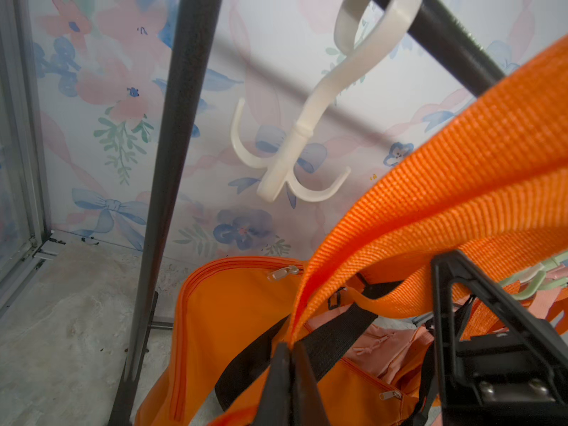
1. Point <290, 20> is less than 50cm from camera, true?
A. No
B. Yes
B
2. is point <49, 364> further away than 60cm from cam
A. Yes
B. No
B
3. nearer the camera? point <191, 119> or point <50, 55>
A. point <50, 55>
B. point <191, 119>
B
